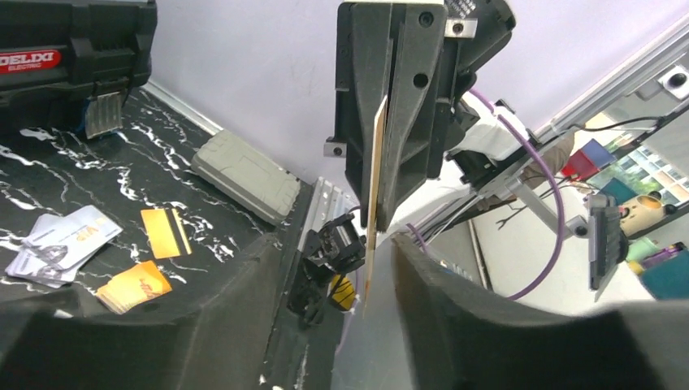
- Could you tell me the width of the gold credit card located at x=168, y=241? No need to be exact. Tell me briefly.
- Looks like 51 millimetres.
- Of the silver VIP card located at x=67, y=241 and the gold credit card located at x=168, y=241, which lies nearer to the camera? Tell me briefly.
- Closer: the silver VIP card
